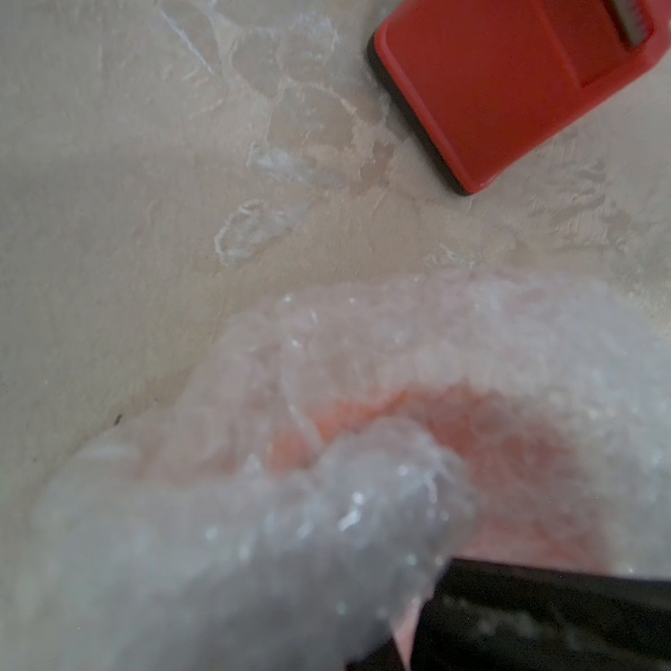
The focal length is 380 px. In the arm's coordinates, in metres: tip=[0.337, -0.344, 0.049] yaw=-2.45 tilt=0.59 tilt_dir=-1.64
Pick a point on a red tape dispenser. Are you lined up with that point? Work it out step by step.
Red tape dispenser: pixel (492, 71)
Going straight down, the gripper lands at: (305, 486)
Error right in the picture: about 0.052 m
Error up in the picture: about 0.123 m
Picture right, in the arm's axes = (cos(yaw), sin(yaw)) = (cos(-2.45), sin(-2.45)) = (-0.770, -0.638)
Picture up, in the arm's axes = (-sin(yaw), cos(yaw)) = (0.638, -0.770)
Move = error right * picture right + error up * picture up = 0.052 * (-0.770, -0.638) + 0.123 * (0.638, -0.770) = (0.038, -0.128) m
New position = tip + move = (0.337, -0.344) + (0.038, -0.128) = (0.375, -0.472) m
Distance to move = sqrt(0.038^2 + (-0.128)^2) = 0.134 m
Lined up (within 0.02 m)? 0.134 >= 0.02, so no
